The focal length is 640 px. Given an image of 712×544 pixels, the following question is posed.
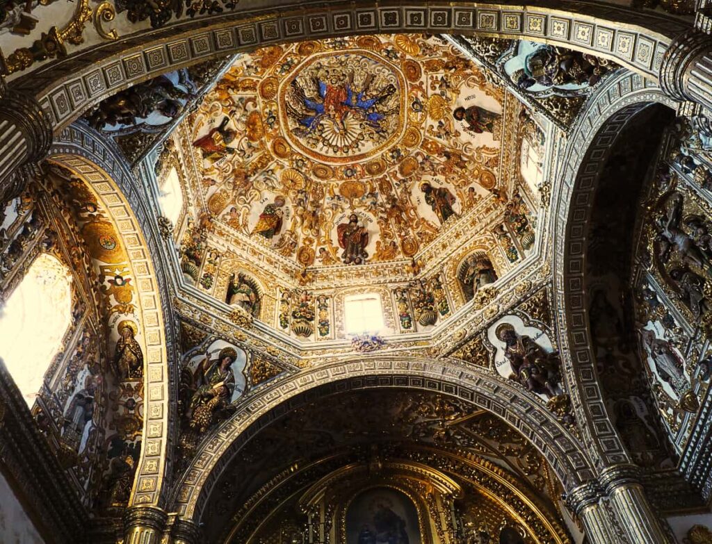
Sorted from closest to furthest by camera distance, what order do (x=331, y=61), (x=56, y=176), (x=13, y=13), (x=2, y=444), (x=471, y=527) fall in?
1. (x=13, y=13)
2. (x=2, y=444)
3. (x=56, y=176)
4. (x=471, y=527)
5. (x=331, y=61)

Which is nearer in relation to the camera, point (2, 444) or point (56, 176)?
point (2, 444)

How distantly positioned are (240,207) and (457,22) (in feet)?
27.5

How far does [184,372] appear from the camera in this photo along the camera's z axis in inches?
509

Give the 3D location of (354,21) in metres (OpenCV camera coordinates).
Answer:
(-0.02, -3.69, 9.41)

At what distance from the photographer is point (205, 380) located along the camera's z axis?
1312cm

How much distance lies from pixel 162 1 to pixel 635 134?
7764 mm

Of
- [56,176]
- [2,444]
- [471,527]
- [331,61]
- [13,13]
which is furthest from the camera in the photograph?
[331,61]

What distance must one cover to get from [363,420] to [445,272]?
4090mm

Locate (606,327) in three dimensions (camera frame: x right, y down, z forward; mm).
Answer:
(5001, 1110, 12727)

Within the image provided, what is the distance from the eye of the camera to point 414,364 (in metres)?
13.6

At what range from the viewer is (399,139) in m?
16.8

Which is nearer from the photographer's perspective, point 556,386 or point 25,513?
point 25,513

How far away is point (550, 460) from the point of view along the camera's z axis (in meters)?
11.9

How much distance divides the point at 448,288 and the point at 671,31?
28.0 feet

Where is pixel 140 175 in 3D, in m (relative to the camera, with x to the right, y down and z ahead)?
(-4.06, -1.82, 12.00)

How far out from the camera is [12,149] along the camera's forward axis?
6371 mm

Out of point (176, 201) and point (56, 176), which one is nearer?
point (56, 176)

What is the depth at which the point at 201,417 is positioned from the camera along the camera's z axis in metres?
12.5

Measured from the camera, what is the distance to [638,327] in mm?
12320

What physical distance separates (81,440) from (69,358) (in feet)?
4.88

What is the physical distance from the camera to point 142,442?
1178 centimetres

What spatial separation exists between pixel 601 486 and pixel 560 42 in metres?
7.18
